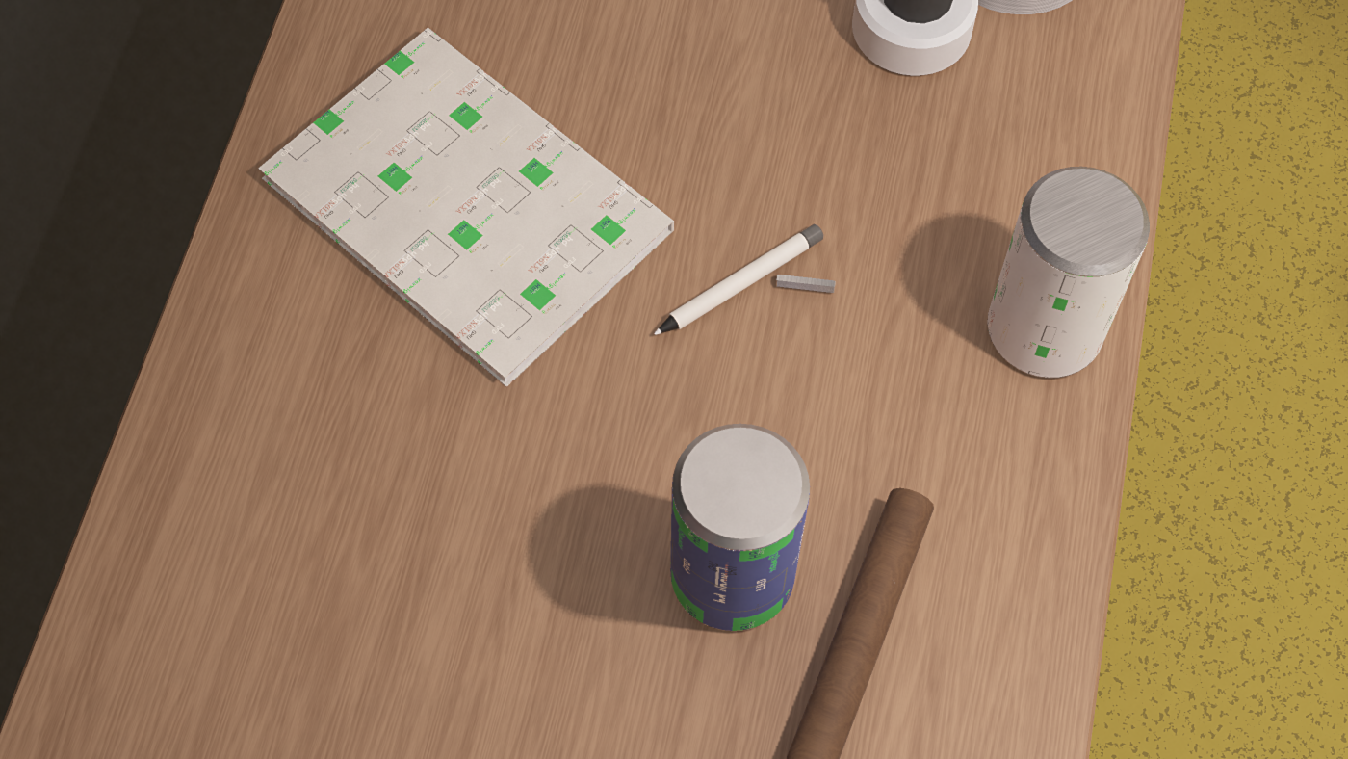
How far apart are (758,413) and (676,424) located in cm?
4.6

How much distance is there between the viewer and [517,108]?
1158 mm

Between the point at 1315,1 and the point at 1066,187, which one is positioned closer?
the point at 1066,187

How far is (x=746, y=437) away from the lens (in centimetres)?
94.0

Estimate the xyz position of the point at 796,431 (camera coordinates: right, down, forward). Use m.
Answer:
(0.068, 0.029, 1.076)

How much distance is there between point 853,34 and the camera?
1.193m

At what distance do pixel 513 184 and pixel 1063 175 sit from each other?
32.0 centimetres

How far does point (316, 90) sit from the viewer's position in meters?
1.177

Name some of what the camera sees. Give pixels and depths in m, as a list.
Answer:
- pen (741, 279): 1.108 m

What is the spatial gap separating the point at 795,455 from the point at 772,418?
0.470 feet

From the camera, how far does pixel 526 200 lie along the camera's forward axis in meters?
1.129

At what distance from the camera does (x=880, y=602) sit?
1.005m

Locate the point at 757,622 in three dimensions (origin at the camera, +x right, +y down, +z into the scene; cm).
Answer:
(4.3, 12.7, 101.4)

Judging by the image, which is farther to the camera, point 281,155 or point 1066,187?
point 281,155

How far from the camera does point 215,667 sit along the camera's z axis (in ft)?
3.322

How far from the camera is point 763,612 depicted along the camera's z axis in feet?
3.291

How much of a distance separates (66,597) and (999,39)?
25.06 inches

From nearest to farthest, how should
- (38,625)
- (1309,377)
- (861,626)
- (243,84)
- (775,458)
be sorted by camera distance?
(775,458), (861,626), (38,625), (243,84), (1309,377)
